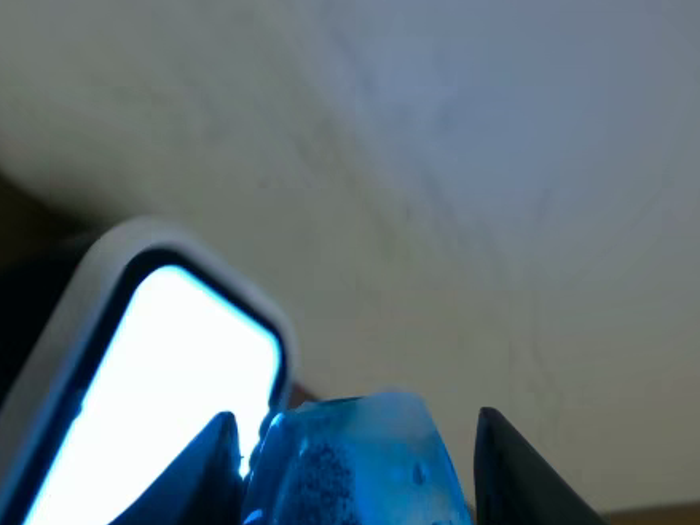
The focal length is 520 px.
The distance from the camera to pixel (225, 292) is 17 cm.
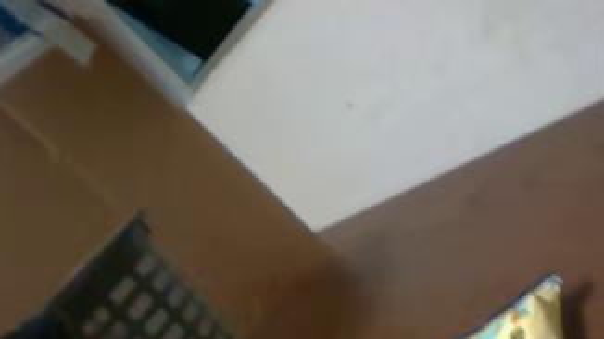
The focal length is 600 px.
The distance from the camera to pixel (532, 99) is 70 cm.
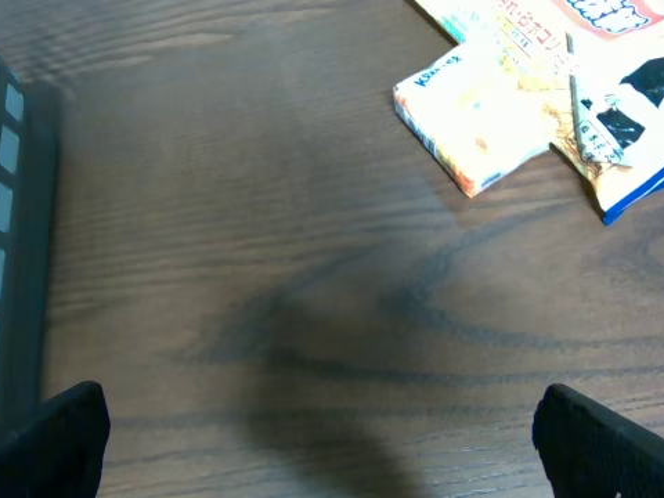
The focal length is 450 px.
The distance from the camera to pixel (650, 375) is 20 cm.
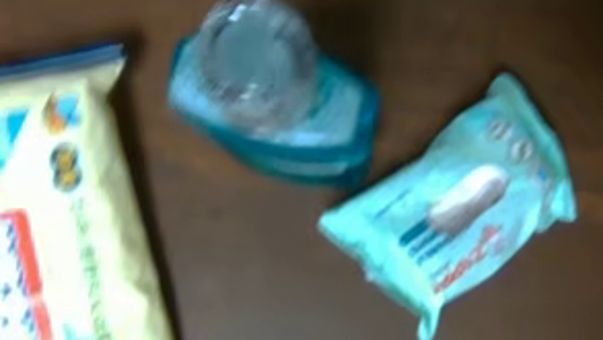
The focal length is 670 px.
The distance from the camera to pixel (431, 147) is 34 cm.
